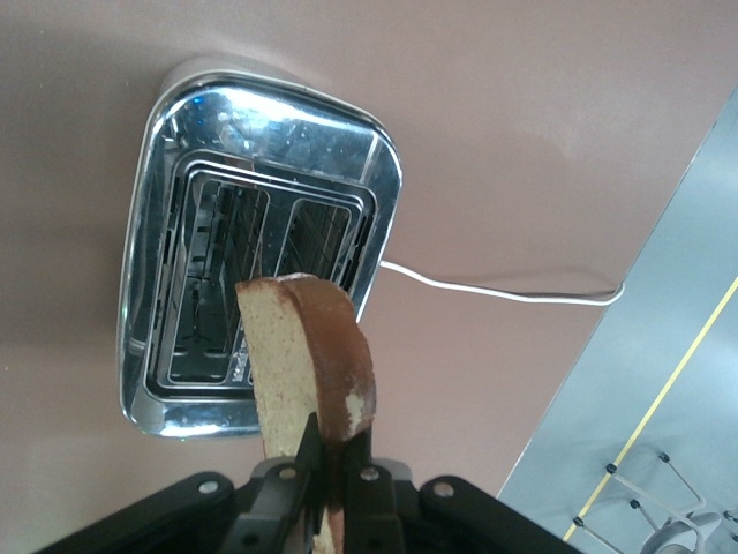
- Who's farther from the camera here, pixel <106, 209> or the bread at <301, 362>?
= pixel <106, 209>
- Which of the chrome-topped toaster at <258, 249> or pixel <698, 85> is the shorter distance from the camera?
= chrome-topped toaster at <258, 249>
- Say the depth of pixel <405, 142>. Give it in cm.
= 46.8
